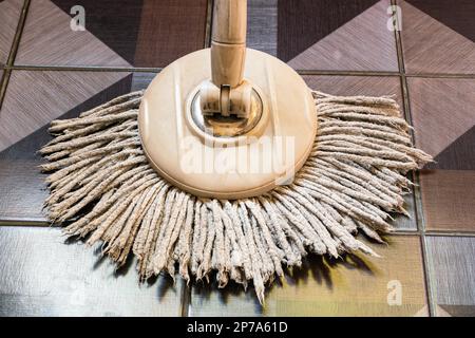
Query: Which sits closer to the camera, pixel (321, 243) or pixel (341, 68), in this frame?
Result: pixel (321, 243)
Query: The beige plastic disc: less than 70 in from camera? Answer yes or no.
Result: yes
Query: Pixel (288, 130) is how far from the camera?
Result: 33.0 in
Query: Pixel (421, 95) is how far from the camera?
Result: 36.8 in
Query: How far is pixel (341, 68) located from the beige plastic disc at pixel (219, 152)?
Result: 7.9 in
